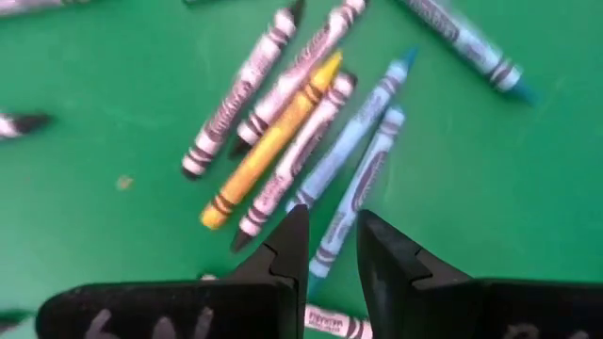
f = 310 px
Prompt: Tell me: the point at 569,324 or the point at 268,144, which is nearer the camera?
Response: the point at 569,324

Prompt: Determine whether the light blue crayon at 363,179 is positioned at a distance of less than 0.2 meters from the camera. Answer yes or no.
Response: yes

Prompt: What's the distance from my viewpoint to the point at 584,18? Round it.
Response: roughly 0.13 meters

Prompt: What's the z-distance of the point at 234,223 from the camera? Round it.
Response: roughly 0.14 meters

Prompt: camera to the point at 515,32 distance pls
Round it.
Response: roughly 0.13 meters

